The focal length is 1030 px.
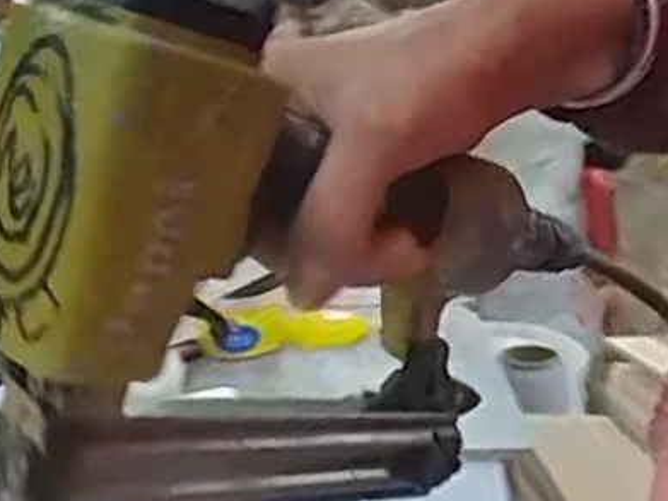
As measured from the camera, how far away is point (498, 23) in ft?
1.103

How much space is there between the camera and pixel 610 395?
1.037 metres

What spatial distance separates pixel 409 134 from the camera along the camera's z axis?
0.978ft

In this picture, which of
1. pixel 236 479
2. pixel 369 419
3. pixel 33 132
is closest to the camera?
pixel 33 132

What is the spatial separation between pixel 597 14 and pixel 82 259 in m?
0.206

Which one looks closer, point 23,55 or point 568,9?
point 23,55

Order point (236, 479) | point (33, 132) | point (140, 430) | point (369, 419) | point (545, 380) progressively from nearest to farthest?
point (33, 132)
point (140, 430)
point (236, 479)
point (369, 419)
point (545, 380)

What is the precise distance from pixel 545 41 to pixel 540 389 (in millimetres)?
719

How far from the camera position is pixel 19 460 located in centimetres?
26.8

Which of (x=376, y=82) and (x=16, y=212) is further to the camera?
(x=376, y=82)

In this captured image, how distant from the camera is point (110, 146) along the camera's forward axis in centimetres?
22.5

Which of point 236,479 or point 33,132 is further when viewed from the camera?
point 236,479

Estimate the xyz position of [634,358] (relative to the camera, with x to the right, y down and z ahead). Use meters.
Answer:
(0.285, 0.103, 1.029)

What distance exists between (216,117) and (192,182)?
0.055ft

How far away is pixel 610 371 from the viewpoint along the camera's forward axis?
1030 millimetres

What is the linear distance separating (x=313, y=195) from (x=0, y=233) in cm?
9.0

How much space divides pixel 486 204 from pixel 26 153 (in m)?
0.166

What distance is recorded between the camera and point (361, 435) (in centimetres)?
37.8

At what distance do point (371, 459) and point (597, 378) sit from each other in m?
0.686

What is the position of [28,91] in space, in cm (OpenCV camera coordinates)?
(-7.3, -3.8, 24.1)

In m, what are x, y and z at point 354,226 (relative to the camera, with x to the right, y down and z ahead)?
(0.006, -0.007, 0.296)

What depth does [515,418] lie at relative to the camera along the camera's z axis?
1.025m

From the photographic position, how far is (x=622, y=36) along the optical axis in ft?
1.187
